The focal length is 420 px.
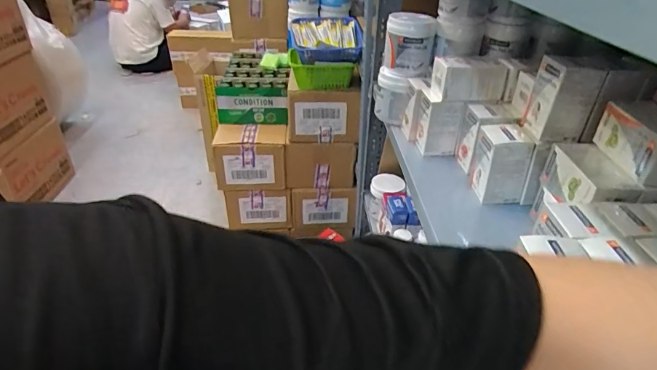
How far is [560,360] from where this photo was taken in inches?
7.71

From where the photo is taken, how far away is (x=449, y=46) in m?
0.757

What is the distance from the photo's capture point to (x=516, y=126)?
0.599 meters

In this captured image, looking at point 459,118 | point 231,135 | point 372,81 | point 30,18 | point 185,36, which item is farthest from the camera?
point 185,36

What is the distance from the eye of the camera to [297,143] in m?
1.274

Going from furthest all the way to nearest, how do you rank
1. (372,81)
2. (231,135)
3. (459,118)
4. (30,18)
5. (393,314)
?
(30,18) → (231,135) → (372,81) → (459,118) → (393,314)

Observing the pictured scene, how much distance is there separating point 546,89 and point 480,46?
26.9 centimetres

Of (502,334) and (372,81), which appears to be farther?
(372,81)

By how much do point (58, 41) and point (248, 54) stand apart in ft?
4.070

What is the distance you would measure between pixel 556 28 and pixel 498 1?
0.139m

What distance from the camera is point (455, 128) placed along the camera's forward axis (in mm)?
690

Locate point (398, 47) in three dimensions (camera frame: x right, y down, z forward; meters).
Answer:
(0.123, -0.242, 0.730)

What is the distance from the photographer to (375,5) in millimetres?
993

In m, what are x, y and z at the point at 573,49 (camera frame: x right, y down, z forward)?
(0.474, -0.263, 0.790)

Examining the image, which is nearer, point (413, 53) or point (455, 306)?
point (455, 306)

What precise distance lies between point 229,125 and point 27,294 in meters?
1.259

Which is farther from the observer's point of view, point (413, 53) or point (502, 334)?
point (413, 53)

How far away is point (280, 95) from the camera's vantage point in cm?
133.8

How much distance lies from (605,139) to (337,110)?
797 mm

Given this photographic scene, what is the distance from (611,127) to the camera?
49.3 centimetres

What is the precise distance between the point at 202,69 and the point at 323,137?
87.2cm

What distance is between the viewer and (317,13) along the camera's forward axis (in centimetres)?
141.6

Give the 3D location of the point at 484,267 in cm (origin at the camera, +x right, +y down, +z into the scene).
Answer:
(7.9, 4.2, 21.1)
